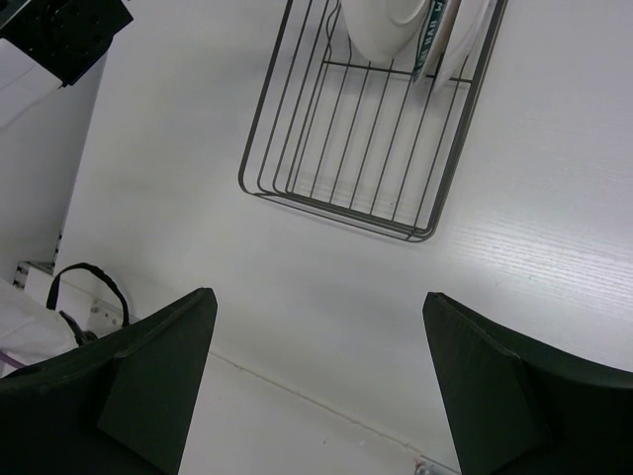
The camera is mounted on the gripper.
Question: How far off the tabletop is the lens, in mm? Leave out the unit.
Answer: 516

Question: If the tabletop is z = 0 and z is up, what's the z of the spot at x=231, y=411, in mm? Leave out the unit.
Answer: 0

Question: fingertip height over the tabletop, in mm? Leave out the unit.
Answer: 377

